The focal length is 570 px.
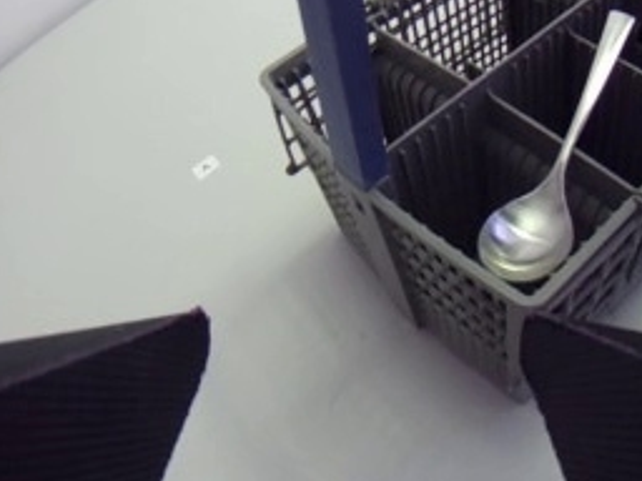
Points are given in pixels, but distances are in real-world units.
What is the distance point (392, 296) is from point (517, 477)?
0.106 metres

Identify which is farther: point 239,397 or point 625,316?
point 239,397

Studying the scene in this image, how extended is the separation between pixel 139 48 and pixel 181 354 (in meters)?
0.472

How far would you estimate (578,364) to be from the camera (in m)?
0.082

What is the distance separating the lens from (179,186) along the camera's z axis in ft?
1.243

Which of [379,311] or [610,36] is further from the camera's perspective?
[379,311]

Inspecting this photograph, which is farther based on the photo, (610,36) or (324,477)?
(324,477)

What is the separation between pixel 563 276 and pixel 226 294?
210 mm

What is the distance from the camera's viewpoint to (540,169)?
0.645ft

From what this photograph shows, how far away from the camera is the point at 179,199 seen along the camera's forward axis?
1.223 feet

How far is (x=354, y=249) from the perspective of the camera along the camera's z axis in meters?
0.313

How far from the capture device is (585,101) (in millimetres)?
183

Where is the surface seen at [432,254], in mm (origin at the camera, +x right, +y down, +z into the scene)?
(34, 4, 172)

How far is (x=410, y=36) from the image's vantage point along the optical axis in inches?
10.14

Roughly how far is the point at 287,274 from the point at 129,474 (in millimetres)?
239

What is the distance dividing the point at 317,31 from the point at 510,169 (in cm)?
10.6

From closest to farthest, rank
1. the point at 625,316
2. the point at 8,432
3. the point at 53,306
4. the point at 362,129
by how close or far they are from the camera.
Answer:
1. the point at 8,432
2. the point at 362,129
3. the point at 625,316
4. the point at 53,306

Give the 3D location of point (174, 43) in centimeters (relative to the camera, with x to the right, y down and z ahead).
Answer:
(-13.6, -17.6, 48.3)

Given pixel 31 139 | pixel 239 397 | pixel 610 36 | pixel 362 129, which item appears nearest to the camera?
pixel 362 129

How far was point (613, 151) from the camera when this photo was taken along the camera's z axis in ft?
0.733

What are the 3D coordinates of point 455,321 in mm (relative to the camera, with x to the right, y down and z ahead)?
(51, 32, 213)

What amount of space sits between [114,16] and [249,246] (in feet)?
1.227

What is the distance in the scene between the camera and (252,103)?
40.4cm
